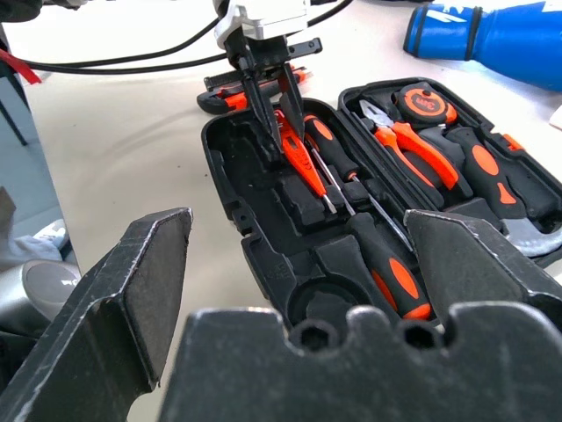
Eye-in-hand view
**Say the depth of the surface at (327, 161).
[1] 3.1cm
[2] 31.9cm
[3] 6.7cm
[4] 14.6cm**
2

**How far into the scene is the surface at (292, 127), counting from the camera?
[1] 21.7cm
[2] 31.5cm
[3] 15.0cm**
2

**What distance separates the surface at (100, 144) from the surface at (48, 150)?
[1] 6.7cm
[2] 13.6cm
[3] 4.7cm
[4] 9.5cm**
3

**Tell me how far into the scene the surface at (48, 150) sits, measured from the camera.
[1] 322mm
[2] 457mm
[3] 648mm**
1

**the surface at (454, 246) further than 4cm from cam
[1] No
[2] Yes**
2

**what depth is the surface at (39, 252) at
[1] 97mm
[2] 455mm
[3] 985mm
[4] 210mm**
3

